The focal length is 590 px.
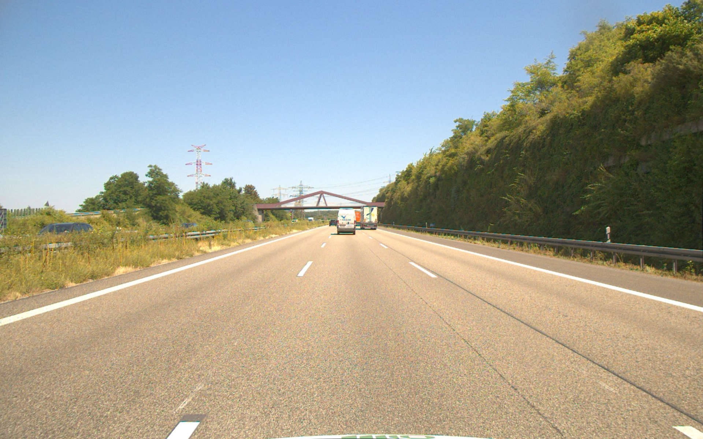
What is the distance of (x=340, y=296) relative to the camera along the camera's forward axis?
470 inches

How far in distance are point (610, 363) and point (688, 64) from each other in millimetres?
20452

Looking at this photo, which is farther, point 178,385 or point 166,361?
point 166,361

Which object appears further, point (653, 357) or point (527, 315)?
point (527, 315)

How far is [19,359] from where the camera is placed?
6.34 m

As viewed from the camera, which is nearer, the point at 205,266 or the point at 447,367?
the point at 447,367

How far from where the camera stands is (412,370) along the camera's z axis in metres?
6.06

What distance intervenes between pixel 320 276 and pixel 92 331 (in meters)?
8.54

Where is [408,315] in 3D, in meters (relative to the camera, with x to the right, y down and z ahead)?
(0.83, 1.54, 9.62)

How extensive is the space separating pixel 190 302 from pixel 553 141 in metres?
32.7

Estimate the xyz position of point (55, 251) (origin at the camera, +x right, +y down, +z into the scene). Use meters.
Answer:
(-7.31, 0.81, 14.31)

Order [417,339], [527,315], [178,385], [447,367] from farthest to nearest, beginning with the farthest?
[527,315] > [417,339] > [447,367] > [178,385]

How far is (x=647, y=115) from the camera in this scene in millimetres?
26606

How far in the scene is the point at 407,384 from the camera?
557 cm

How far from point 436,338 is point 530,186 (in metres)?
36.1

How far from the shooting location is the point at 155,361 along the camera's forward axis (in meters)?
6.39

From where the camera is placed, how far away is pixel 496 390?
5.35 meters

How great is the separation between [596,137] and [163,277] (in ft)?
83.1

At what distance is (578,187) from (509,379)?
1171 inches

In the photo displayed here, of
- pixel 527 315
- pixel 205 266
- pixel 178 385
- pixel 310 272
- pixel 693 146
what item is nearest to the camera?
pixel 178 385

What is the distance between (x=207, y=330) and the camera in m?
8.16

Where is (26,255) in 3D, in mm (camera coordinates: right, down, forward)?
(-7895, 906, 14129)

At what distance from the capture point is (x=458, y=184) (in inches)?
2722
